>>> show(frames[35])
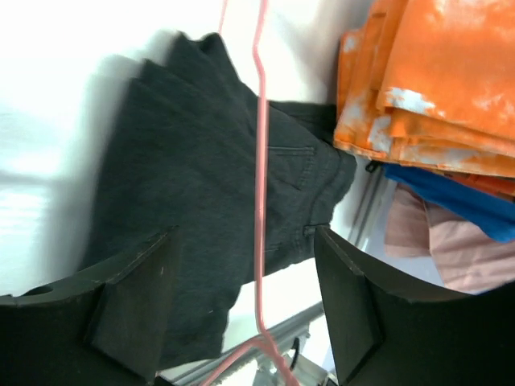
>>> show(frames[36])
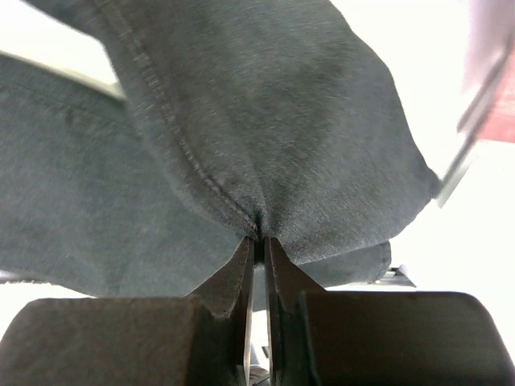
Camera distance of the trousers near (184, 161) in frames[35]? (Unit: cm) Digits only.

19.1

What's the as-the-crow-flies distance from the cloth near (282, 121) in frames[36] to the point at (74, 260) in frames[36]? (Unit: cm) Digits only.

19.0

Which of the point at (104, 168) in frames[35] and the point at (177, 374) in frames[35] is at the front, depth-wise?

point at (104, 168) in frames[35]

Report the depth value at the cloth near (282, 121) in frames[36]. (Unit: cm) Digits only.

19.0

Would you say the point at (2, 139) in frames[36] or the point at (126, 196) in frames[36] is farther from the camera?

point at (126, 196) in frames[36]

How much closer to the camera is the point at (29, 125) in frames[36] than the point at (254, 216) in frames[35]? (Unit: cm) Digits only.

6.9

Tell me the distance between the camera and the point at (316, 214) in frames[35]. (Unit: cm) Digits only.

39.5

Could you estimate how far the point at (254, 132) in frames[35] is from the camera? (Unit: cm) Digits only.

24.3

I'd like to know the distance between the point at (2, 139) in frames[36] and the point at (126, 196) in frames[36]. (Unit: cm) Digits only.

7.8

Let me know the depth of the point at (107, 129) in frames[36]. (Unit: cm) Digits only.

20.4

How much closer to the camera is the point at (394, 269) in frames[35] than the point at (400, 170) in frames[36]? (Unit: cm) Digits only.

14.3

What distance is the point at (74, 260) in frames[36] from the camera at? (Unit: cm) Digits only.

24.1

